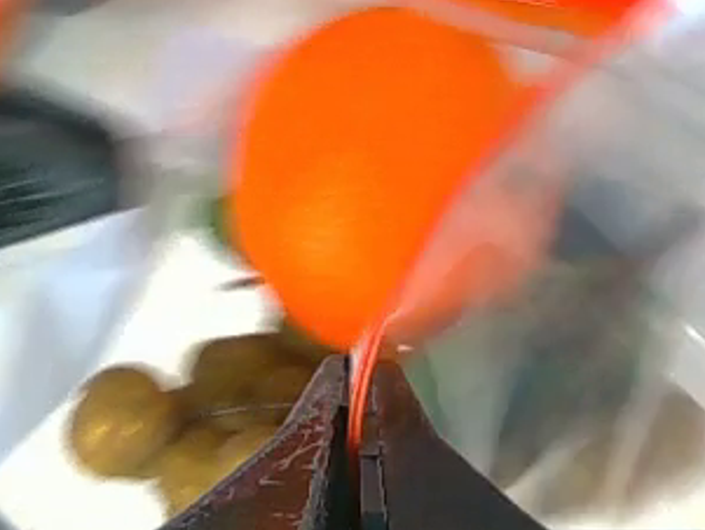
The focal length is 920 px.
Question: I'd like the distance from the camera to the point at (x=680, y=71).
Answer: 34.7 centimetres

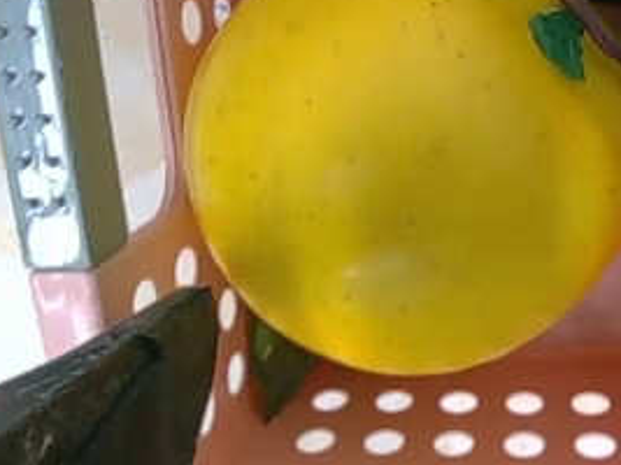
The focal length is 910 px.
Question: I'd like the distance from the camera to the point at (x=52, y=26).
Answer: 13.4 centimetres

